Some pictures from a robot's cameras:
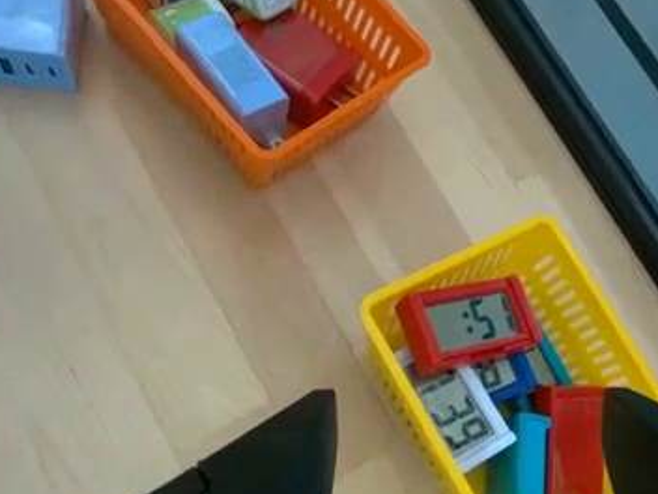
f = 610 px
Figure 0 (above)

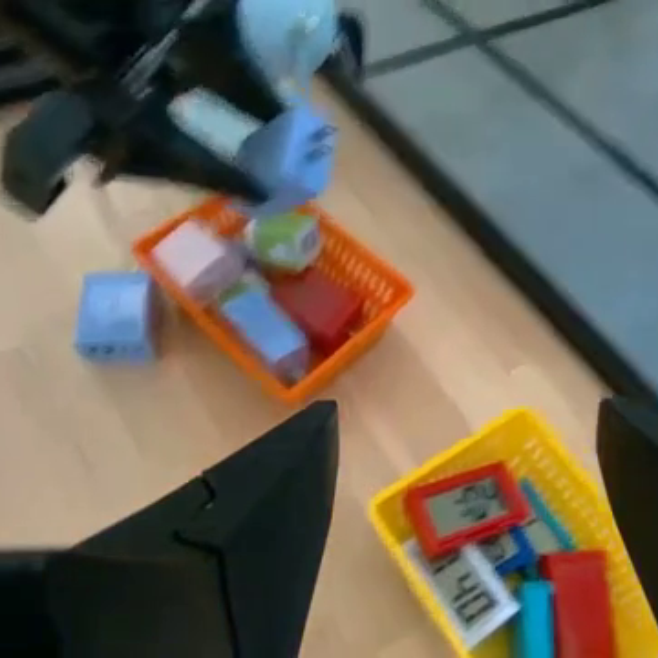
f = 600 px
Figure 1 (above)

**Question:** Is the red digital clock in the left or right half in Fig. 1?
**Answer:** Right

